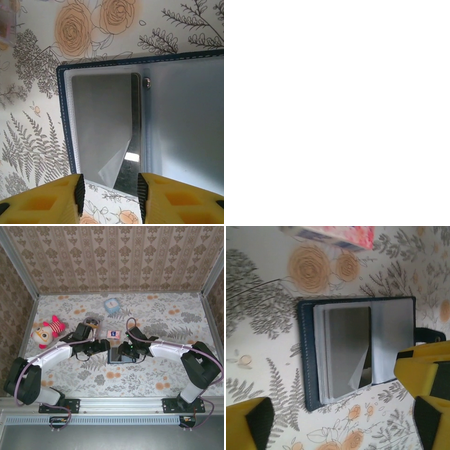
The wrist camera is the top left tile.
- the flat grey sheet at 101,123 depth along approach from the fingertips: 4.7 cm
